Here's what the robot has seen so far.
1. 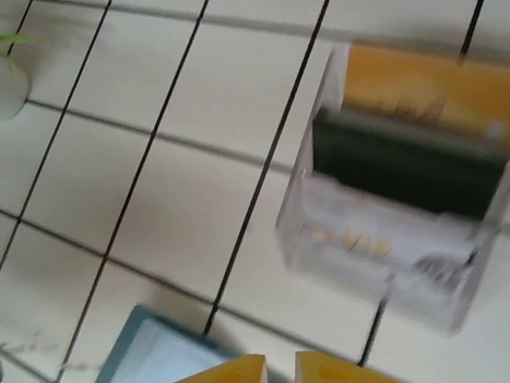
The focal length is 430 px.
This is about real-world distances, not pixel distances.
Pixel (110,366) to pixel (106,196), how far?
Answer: My estimate is 13.0 cm.
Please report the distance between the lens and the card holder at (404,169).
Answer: Approximately 20.7 cm.
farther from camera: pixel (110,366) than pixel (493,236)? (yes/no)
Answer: yes
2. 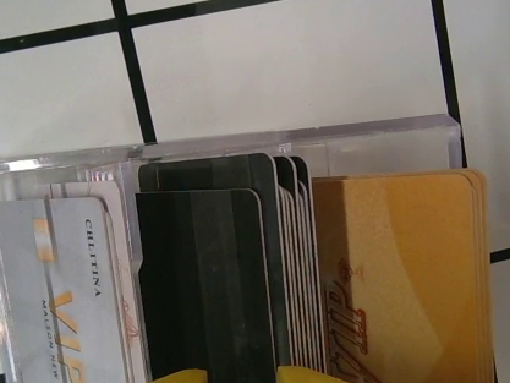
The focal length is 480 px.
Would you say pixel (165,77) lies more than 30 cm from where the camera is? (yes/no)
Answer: no
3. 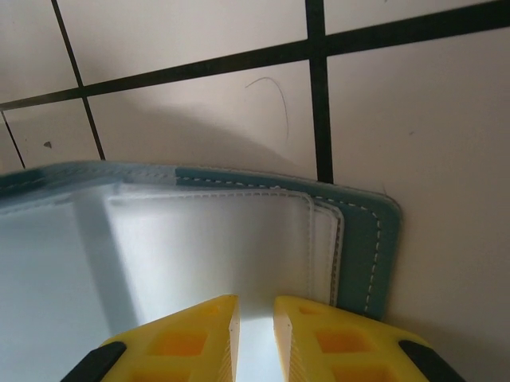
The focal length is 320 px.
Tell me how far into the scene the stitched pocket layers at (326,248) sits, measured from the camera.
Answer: I'd estimate 7.7 cm.
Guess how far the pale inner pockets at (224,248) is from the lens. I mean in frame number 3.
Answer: Around 9.2 cm.
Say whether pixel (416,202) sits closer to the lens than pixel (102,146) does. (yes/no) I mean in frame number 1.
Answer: yes
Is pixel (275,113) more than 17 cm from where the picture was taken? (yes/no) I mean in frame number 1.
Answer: yes
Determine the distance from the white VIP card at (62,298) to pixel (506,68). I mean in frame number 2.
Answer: Close to 15.5 cm.
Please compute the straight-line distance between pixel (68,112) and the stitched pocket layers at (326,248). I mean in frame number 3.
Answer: Somewhere around 12.3 cm.
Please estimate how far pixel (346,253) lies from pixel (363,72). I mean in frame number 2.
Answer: Around 7.9 cm.
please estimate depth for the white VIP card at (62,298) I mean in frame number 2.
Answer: The camera is 10.8 cm from the white VIP card at (62,298).
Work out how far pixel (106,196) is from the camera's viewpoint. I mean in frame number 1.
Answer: That's 33.8 cm.
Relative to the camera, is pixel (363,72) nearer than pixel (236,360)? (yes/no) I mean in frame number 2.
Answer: no
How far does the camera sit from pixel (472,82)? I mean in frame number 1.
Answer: Maybe 19.2 cm.
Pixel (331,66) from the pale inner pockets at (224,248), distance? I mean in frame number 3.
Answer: approx 5.6 cm
